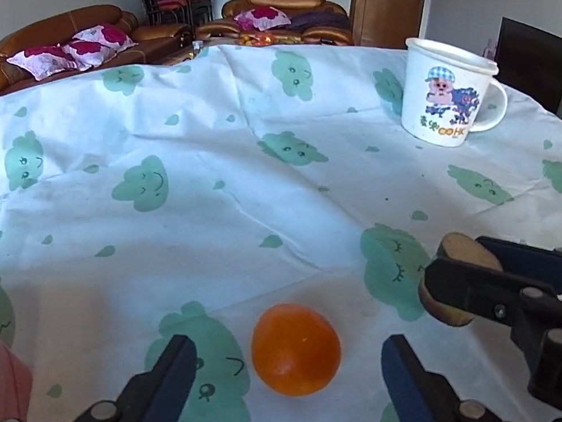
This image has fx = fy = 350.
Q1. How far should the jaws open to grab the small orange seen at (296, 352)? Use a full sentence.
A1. Edge to edge, the small orange seen at (296, 352) spans 35 mm.

